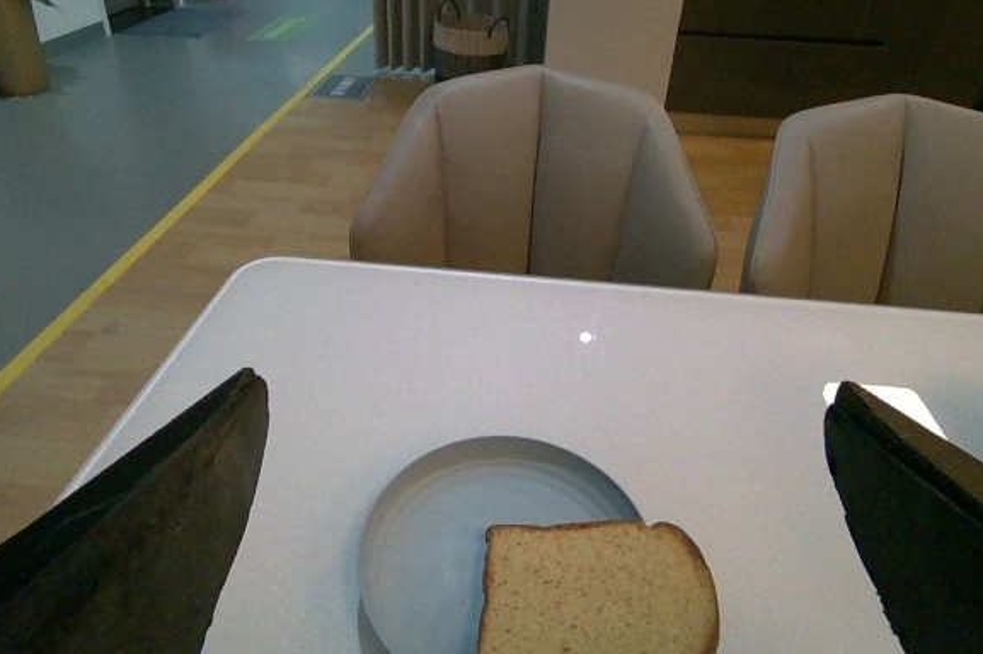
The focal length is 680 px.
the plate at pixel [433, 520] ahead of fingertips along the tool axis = 25 cm
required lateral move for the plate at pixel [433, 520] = Left
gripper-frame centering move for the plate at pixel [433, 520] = Left 4 cm; down 34 cm
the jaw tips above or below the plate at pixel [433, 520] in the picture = Above
